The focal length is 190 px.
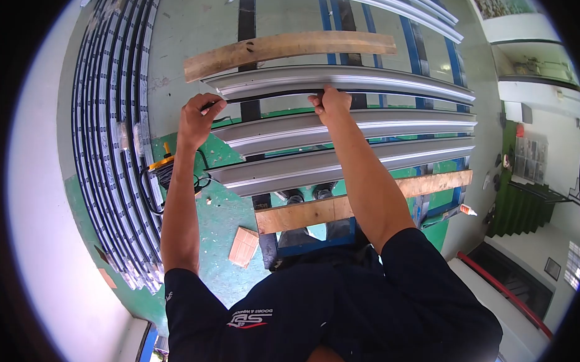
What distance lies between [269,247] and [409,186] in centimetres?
49.8

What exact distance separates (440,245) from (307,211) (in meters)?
2.56

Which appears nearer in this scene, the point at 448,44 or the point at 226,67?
the point at 226,67

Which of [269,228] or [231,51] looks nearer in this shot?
[231,51]

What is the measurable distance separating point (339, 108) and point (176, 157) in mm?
342

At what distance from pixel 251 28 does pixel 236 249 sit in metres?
1.43

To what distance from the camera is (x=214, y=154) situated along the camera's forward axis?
1250 mm

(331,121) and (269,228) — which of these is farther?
(269,228)

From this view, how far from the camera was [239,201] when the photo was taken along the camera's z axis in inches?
53.56

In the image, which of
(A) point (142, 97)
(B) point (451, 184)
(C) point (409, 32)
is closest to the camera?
(C) point (409, 32)

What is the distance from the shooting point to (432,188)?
1.889ft

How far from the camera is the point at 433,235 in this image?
1.82m

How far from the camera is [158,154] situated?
1.19m

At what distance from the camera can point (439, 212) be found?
2.104 feet

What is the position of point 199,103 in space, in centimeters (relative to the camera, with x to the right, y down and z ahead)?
(-19.1, -16.0, 34.3)

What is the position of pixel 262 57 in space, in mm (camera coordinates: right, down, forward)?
(-75, -313, 408)

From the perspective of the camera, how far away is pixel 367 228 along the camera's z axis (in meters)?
0.30

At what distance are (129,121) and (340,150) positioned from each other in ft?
4.85

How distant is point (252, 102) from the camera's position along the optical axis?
44.9 centimetres

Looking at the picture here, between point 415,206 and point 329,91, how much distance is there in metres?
0.57

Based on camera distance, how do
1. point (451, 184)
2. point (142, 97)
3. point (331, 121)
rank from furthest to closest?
point (142, 97) → point (451, 184) → point (331, 121)

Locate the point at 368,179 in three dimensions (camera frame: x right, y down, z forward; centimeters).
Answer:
(13.1, -0.2, 30.3)

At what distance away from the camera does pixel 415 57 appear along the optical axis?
0.47 meters
